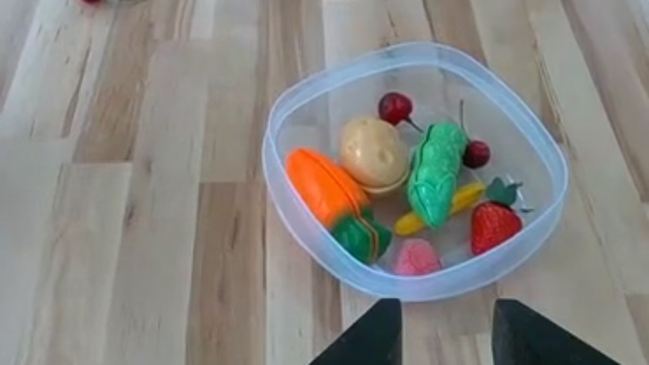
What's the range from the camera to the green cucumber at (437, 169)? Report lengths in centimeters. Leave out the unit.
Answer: 35.0
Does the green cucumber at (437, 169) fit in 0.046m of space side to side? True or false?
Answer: True.
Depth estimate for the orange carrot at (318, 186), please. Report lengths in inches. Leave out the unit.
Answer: 13.2
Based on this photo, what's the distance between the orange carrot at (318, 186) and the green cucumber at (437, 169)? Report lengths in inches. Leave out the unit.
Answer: 2.9
